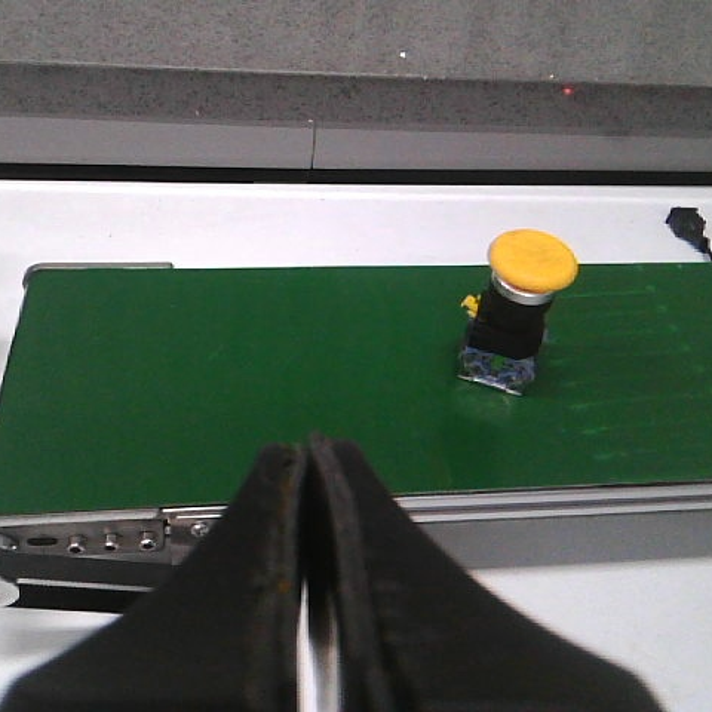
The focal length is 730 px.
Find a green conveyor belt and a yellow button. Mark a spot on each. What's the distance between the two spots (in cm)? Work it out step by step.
Green conveyor belt: pixel (150, 378), depth ≈ 34.9 cm
Yellow button: pixel (530, 260), depth ≈ 32.0 cm
Difference in the image plane ≈ 18.1 cm
Depth difference = 34.9 - 32.0 = 2.9 cm
Straight-line distance = √(difference in the image plane² + depth difference²) = √(18.1² + 2.9²) = 18.3 cm
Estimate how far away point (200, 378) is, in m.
0.351
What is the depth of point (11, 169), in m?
0.567
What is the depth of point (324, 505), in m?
0.101
